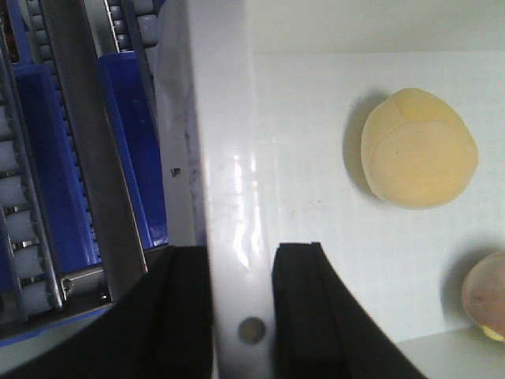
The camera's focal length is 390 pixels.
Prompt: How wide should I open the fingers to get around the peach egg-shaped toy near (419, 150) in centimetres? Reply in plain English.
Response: Roughly 8.9cm.

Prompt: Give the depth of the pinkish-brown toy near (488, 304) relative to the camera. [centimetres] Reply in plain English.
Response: Roughly 30.9cm from the viewpoint.

